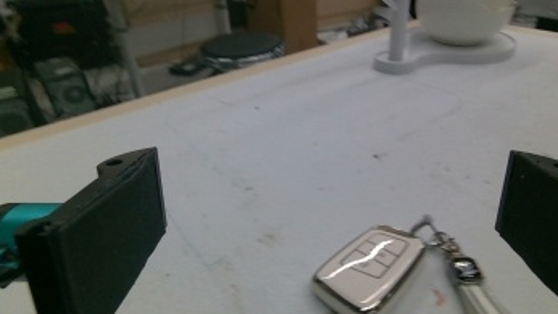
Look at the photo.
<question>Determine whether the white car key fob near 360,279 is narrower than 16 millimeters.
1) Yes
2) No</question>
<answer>2</answer>
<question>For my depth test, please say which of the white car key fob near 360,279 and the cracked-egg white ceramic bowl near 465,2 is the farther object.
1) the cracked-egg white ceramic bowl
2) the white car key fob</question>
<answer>1</answer>
